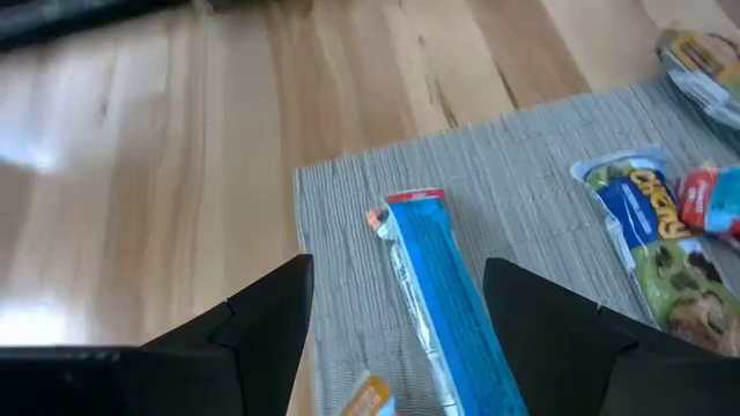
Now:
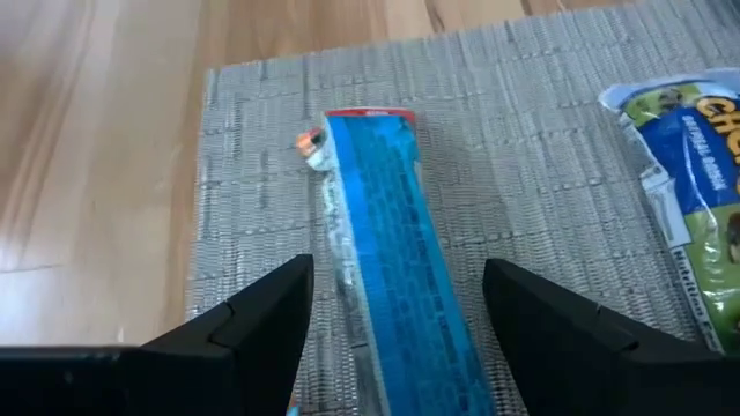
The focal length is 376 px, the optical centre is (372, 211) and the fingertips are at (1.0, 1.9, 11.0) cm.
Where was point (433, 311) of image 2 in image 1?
[474, 327]
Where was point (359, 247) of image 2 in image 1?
[423, 290]
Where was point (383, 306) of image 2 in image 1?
[443, 327]
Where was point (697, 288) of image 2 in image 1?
[644, 296]
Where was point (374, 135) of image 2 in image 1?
[421, 215]
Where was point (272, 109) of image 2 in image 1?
[343, 194]
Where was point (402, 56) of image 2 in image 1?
[430, 147]
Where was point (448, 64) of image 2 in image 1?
[463, 151]
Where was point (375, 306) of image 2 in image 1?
[438, 327]
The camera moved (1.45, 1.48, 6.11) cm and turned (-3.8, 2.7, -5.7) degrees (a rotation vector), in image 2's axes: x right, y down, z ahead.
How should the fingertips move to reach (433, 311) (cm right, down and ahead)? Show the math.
Same point in image 1: (474, 327)
Lens distortion: small, but the point shifts too little to triangulate reliably
Estimated depth ≈ 9.8 cm
Right of the camera = (x - centre x) × depth / focal length = (433 - 372) × 9.8 / 376 = 1.6 cm
Down from the camera = (y - centre y) × depth / focal length = (311 - 211) × 9.8 / 376 = 2.6 cm
From the fingertips = (right, down, depth) - fingertips = (1.6, 2.6, 9.8) - (1.0, 1.9, 11.0) = (0.6, 0.7, -1.2) cm
Is that point where the fingertips would close? yes
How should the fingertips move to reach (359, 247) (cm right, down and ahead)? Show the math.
Same point in image 1: (423, 290)
Lens distortion: small
Without the rotation = (423, 290) rotated by (3.8, -2.7, 5.7) degrees = (398, 268)
Shift in x = 398 - 359 = 39 px
Pixels from centre = 398 - 372 = 26 px
Depth = (focal length × move right - pixels from centre × move ahead) / shift = (376 × 1.45 - 26 × 6.11) / 39 = (545.2 - 158.86) / 39 = 386.34 / 39 = 9.9 cm
Right of the camera = (x - centre x) × depth / focal length = (359 - 372) × 9.9 / 376 = -0.3 cm
Down from the camera = (y - centre y) × depth / focal length = (247 - 211) × 9.9 / 376 = 0.9 cm
From the fingertips = (right, down, depth) - fingertips = (-0.3, 0.9, 9.9) - (1.0, 1.9, 11.0) = (-1.3, -1.0, -1.1) cm
Is that point where the fingertips would close? maybe
